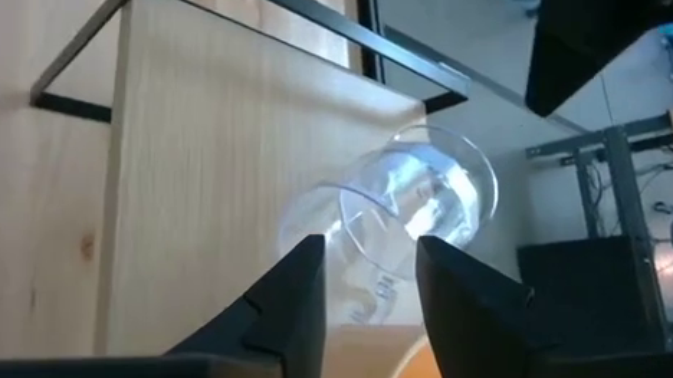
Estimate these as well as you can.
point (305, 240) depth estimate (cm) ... 10
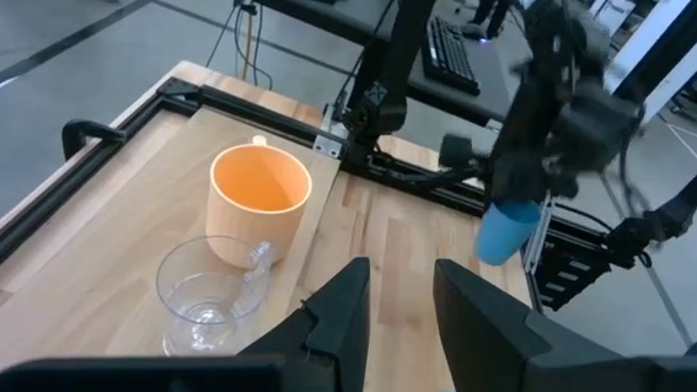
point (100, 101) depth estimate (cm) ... 188
